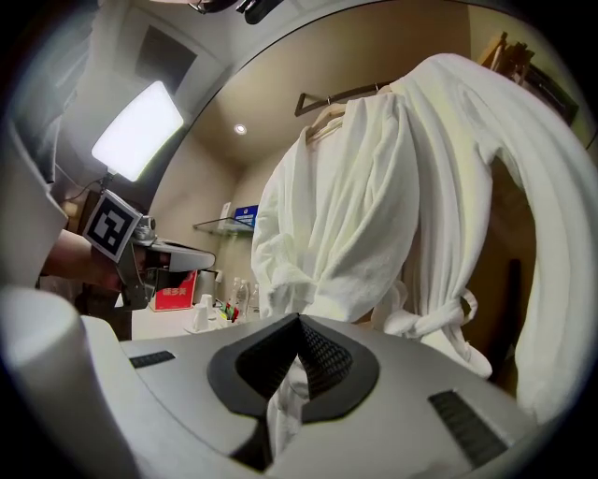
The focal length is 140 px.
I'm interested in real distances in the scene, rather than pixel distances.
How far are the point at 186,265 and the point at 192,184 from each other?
1.047 m

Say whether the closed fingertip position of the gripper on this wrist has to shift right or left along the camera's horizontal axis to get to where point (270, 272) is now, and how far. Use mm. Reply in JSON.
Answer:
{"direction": "left", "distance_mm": 63}

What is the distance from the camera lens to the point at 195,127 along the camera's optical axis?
0.717 meters

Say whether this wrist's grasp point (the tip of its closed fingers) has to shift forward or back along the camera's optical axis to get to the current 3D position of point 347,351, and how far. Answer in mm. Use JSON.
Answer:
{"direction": "back", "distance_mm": 49}

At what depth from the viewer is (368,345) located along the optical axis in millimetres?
61

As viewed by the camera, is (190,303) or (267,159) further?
(267,159)

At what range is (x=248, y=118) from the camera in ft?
2.254

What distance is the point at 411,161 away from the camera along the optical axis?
15.8 centimetres

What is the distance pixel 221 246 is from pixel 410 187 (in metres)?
1.185

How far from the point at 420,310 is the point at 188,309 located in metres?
0.974

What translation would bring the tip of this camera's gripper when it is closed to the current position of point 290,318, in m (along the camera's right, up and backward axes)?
(0.000, -0.004, 0.009)

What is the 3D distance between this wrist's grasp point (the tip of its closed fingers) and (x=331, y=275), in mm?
85

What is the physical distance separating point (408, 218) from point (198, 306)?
0.725 m

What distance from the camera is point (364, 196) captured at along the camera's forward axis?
20.7 cm

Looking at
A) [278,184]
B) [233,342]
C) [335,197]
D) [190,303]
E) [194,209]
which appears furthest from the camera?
[194,209]

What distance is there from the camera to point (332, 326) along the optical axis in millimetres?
86

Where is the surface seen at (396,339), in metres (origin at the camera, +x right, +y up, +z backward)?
(0.056, -0.056, -0.062)

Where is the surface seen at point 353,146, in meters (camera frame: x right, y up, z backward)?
(0.116, 0.204, -0.257)

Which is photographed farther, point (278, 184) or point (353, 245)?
point (278, 184)

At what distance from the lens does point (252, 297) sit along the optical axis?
0.672 m

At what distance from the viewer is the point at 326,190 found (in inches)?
10.89

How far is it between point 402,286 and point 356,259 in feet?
0.297

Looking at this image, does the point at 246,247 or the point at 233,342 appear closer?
the point at 233,342

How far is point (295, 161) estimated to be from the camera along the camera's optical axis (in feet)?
1.233

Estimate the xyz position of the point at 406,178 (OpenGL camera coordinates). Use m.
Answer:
(0.148, 0.088, -0.156)

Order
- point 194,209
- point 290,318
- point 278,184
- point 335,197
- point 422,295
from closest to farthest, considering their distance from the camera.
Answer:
point 290,318
point 422,295
point 335,197
point 278,184
point 194,209

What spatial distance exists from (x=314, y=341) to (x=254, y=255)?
34.2 centimetres
